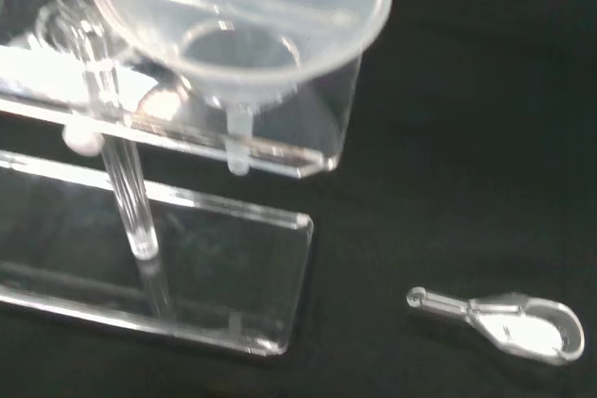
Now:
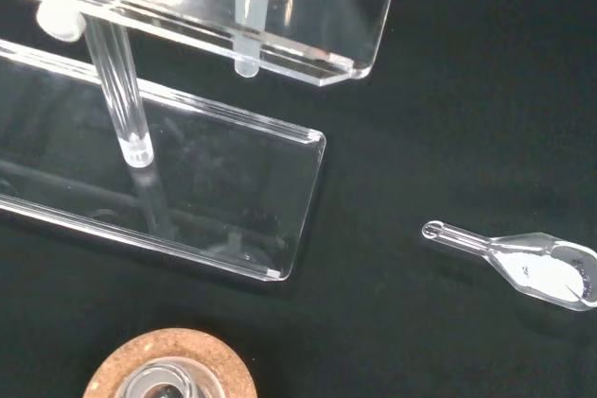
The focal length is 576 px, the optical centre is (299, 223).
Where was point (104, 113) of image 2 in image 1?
[113, 213]
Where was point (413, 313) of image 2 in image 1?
[406, 377]
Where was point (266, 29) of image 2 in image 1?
[253, 134]
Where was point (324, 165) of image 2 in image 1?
[314, 246]
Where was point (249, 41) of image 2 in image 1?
[239, 145]
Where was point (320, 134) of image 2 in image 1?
[308, 219]
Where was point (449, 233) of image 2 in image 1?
[432, 299]
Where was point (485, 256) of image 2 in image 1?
[467, 319]
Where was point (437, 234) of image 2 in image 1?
[421, 302]
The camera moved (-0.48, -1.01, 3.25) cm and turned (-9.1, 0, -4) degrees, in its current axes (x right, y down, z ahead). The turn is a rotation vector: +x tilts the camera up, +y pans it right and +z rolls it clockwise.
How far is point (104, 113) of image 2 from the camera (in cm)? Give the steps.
Same point in image 1: (113, 213)
Lens distortion: small
Without the rotation = (113, 213) rotated by (9.1, 0, 4) degrees = (114, 107)
Shift in x = 114 - 104 = 10 px
Pixels from centre = 114 - 299 = -185 px
Depth = (focal length · move right - pixels from centre · move ahead) / shift = (576 · (-0.48) - (-185) · 3.25) / 10 = (-276.48 - (-601.25)) / 10 = 324.77 / 10 = 32.5 cm
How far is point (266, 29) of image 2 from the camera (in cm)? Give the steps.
Same point in image 1: (253, 134)
Lens distortion: small
Without the rotation = (253, 134) rotated by (9.1, 0, 4) degrees = (261, 34)
Shift in x = 261 - 266 = -5 px, too small to triangulate
Depth ≈ 15.8 cm
